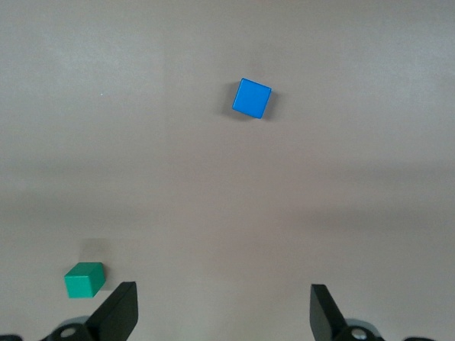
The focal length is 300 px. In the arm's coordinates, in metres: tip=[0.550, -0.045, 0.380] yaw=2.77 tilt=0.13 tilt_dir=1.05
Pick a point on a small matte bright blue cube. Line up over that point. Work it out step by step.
Small matte bright blue cube: at (253, 94)
Going straight down, the gripper lands at: (242, 165)
Gap right in the image: about 0.022 m
Gap up in the image: about 0.122 m
Image right, in the arm's axes = (cos(yaw), sin(yaw)) = (cos(2.77), sin(2.77)) = (-0.932, 0.363)
Image up, in the arm's axes = (-sin(yaw), cos(yaw)) = (-0.363, -0.932)
Move = gap right * image right + gap up * image up = 0.022 * (-0.932, 0.363) + 0.122 * (-0.363, -0.932) = (-0.065, -0.106) m
Target = tip + move = (0.550, -0.045) + (-0.065, -0.106) = (0.485, -0.151) m
Distance to move = sqrt((-0.065)^2 + (-0.106)^2) = 0.124 m
Lined up already (within 0.02 m)? 0.124 >= 0.02, so no
